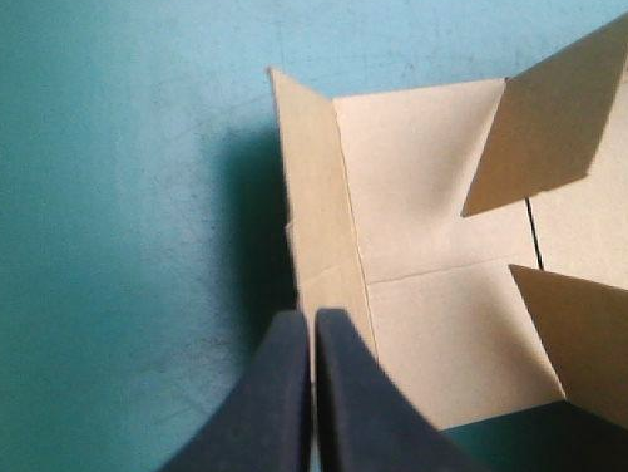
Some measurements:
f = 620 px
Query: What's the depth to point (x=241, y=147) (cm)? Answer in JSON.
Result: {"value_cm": 31.3}
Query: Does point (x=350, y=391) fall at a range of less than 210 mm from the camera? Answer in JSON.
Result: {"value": true}
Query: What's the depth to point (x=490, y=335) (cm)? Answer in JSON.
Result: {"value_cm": 34.2}
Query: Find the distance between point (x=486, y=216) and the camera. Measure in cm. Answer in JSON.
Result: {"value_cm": 34.2}
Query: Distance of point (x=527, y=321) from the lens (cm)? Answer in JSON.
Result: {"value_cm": 34.8}
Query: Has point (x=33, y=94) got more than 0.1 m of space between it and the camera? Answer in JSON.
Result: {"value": true}
